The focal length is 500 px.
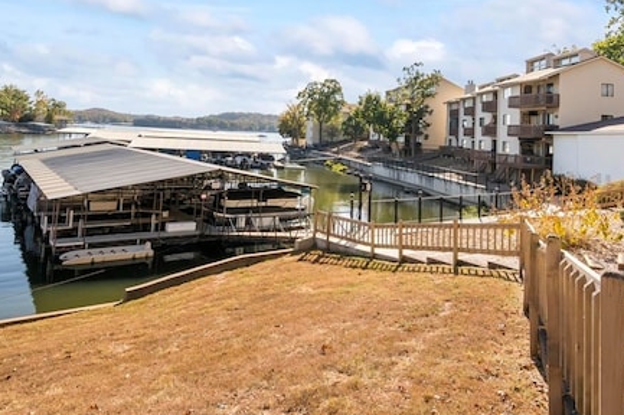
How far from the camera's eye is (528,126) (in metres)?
39.3

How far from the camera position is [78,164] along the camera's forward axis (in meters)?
27.9

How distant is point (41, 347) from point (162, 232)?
13.3m

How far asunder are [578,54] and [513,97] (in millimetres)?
8460

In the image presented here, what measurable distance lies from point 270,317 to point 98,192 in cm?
1350

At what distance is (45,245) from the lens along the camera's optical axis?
22.3 metres

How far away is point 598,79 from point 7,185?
147ft

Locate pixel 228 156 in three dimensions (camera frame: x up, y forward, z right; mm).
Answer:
(6223, 60675, -9962)

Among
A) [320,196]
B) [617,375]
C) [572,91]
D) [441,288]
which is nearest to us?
[617,375]

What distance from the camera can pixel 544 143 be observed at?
129 feet

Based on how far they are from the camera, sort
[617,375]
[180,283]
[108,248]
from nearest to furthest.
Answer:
[617,375], [180,283], [108,248]

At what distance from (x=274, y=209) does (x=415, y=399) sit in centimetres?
2055

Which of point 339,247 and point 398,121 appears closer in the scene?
point 339,247

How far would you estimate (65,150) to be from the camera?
38.6 metres

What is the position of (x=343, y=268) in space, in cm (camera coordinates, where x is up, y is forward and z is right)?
(-168, 1386, 90)

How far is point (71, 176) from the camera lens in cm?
2390

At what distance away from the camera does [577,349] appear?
138 inches

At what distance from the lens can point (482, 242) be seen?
1227cm

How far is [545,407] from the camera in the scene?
15.7 ft

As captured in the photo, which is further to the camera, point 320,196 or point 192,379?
point 320,196

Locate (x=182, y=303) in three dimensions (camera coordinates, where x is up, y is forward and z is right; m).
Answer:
(-2.28, 12.30, -3.08)

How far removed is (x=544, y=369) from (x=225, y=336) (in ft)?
16.8

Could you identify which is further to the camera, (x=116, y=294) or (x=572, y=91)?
(x=572, y=91)
